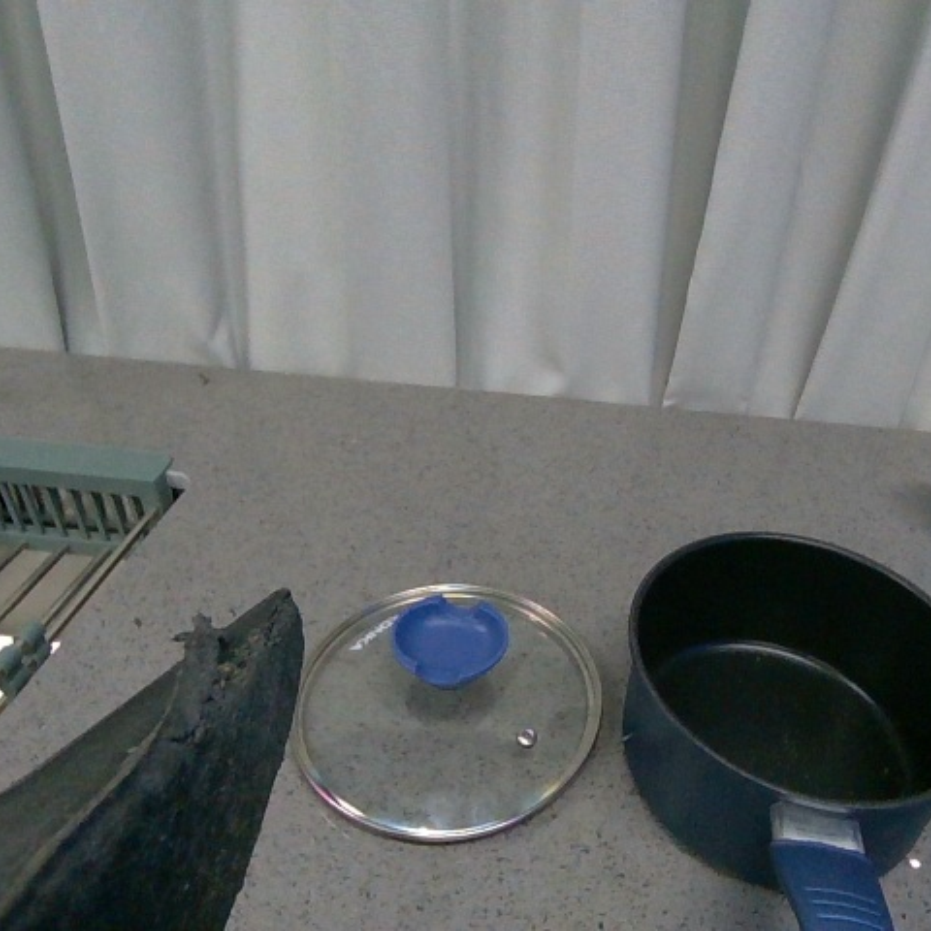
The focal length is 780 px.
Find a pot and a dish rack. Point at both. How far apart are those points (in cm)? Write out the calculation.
Pot: pixel (790, 699), depth ≈ 43.3 cm
Dish rack: pixel (26, 526), depth ≈ 63.2 cm
Difference across the image ≈ 57.3 cm
Depth difference = 63.2 - 43.3 = 19.9 cm
Total distance = √(difference across the image² + depth difference²) = √(57.3² + 19.9²) = 60.7 cm
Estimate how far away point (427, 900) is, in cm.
33.6
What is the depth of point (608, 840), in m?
0.366
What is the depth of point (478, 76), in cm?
60.4
